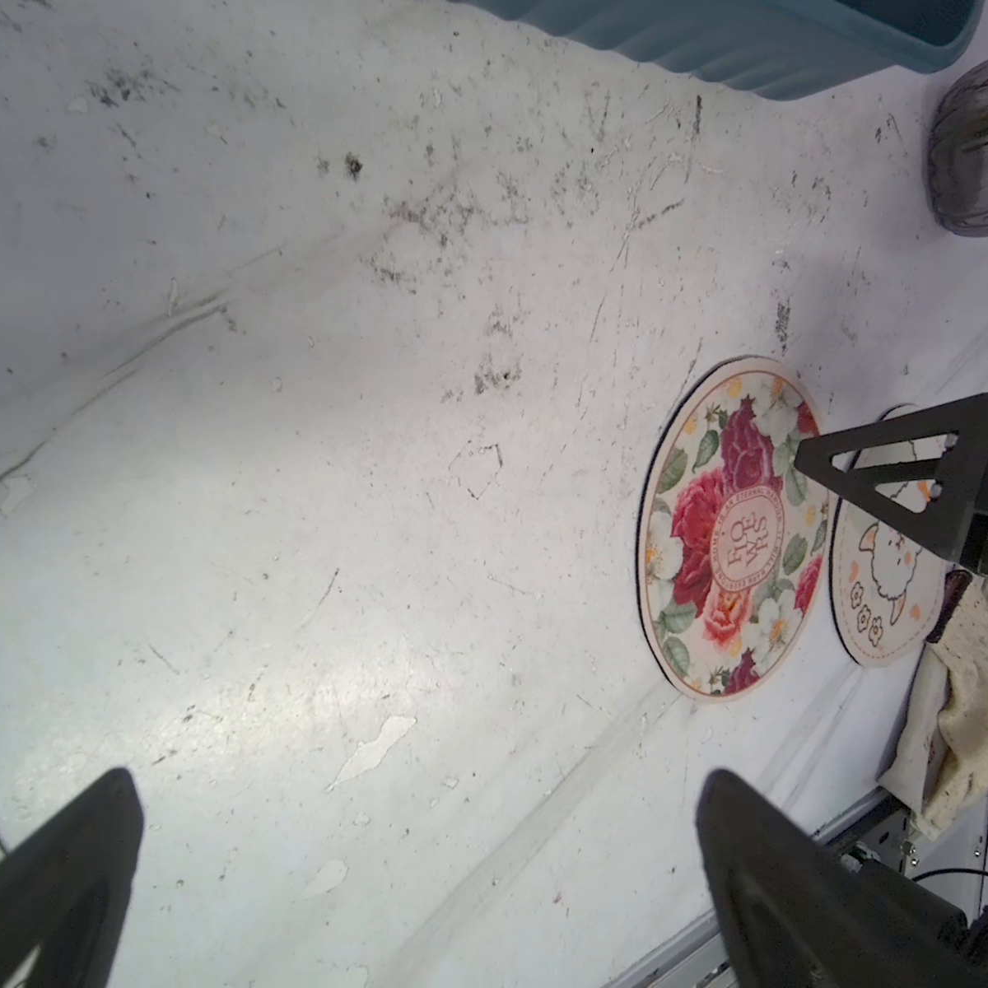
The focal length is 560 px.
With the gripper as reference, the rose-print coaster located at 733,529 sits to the right.
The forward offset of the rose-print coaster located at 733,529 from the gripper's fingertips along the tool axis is 20.0 cm.
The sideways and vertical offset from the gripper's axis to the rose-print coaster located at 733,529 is 16.6 cm to the right and 6.9 cm down.
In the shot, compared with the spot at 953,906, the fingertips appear higher.
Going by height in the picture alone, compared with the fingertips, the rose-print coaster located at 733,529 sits higher.
